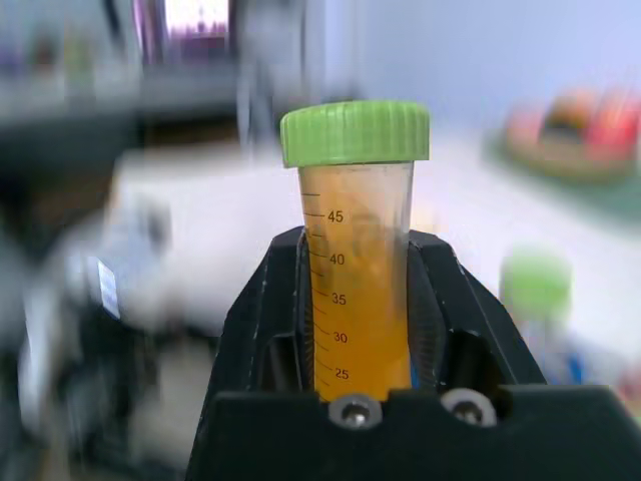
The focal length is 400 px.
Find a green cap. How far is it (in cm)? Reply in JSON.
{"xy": [346, 132], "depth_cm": 7.5}
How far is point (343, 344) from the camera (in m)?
0.099
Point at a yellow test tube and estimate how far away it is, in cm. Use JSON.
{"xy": [355, 150], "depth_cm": 7.7}
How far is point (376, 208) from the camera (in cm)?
8.5
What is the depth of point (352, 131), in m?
0.075
